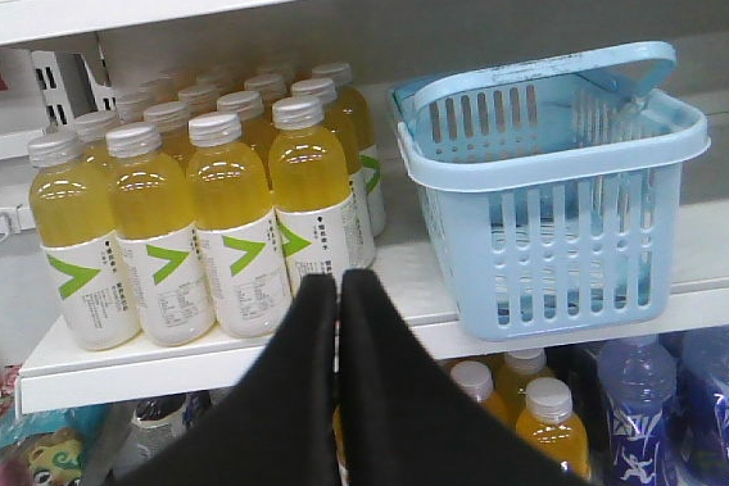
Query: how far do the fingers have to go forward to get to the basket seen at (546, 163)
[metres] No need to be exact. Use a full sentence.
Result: Only counting the approach direction, the basket seen at (546, 163) is forward of the fingertip plane by 0.26 metres.
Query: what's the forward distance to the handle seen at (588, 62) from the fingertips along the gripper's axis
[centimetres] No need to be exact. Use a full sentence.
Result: Ignoring sideways offset, the handle seen at (588, 62) is ahead of the fingertips along the tool axis by 29 centimetres.
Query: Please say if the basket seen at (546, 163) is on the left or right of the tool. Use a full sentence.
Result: In the photo, the basket seen at (546, 163) is found to the right of the gripper.
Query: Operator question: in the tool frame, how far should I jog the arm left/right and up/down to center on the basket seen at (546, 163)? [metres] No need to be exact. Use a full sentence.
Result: The sideways and vertical offset from the gripper's axis to the basket seen at (546, 163) is 0.13 metres right and 0.08 metres down.
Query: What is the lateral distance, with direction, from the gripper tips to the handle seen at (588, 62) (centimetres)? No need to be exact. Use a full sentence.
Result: Measured sideways from the fingers, the position of the handle seen at (588, 62) is 16 centimetres right.
